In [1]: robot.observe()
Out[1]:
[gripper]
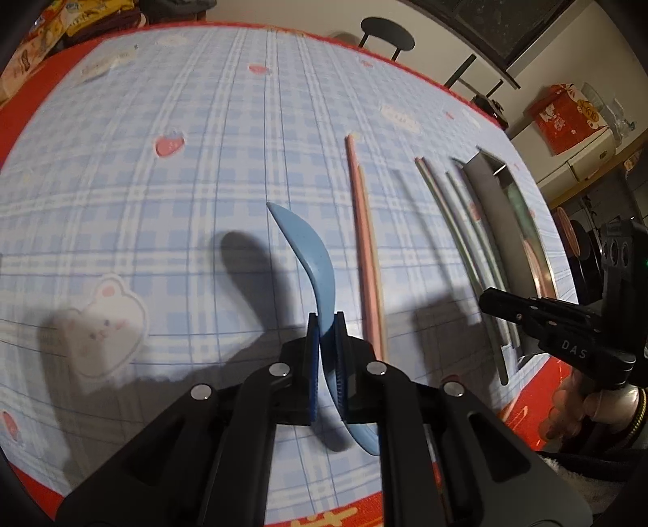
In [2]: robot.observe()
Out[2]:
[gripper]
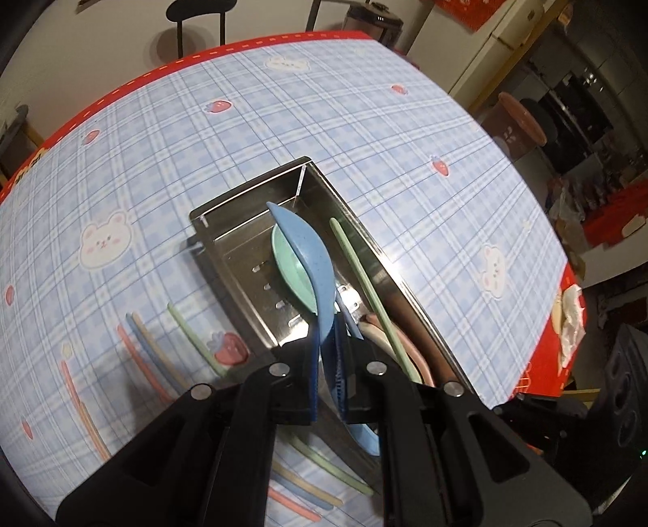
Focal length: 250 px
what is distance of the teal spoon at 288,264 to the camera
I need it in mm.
167 mm
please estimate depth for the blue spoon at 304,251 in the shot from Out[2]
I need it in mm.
108 mm
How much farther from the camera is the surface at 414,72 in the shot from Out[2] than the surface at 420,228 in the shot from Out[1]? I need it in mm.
143 mm
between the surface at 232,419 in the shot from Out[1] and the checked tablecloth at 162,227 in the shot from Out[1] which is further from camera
the checked tablecloth at 162,227 in the shot from Out[1]
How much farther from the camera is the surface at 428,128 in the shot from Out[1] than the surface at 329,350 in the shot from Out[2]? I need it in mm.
199 mm
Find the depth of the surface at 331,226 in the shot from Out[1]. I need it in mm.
175 mm
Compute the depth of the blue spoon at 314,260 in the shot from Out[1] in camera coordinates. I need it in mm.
114 mm
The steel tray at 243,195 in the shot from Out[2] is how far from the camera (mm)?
157 mm
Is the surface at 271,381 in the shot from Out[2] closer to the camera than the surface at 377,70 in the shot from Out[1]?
yep
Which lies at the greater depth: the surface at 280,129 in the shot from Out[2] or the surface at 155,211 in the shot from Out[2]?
the surface at 280,129 in the shot from Out[2]
